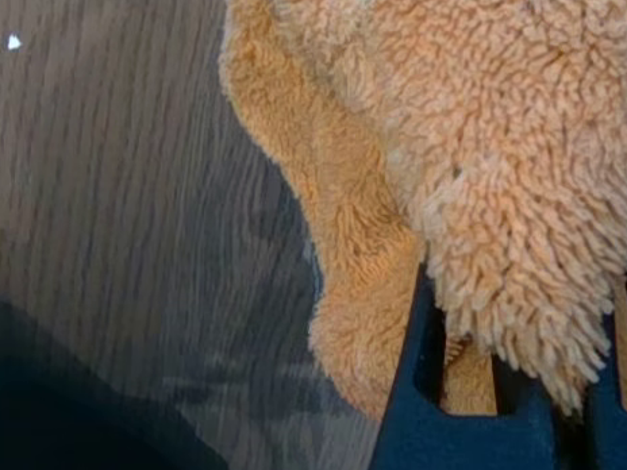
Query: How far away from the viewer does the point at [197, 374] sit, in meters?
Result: roughly 0.542 meters
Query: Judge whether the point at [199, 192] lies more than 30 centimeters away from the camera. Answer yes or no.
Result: yes
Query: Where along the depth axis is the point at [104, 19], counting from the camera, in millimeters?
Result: roughly 449 millimeters
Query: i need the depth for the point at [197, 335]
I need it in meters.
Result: roughly 0.528 meters
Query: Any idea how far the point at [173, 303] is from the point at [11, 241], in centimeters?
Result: roughly 9.5 centimeters
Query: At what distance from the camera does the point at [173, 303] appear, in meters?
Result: roughly 0.521 meters
